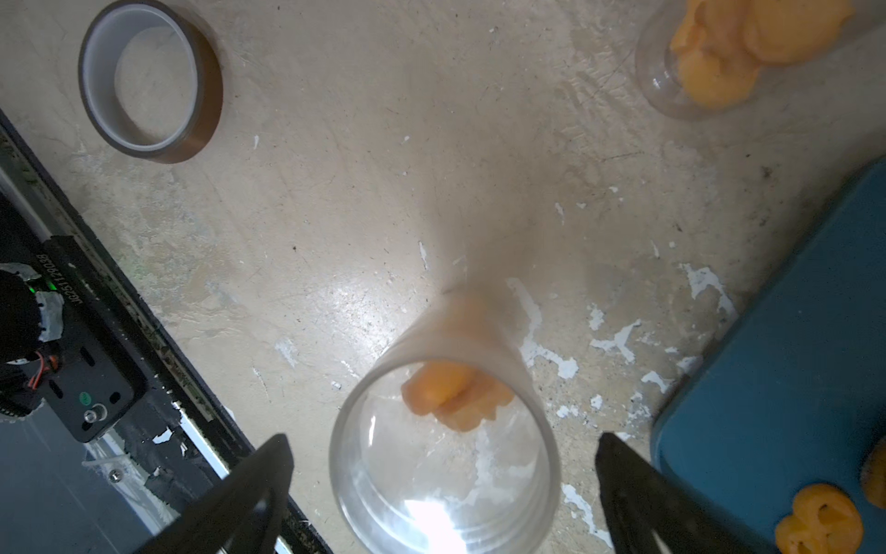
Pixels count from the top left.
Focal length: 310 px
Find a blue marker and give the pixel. no blue marker visible
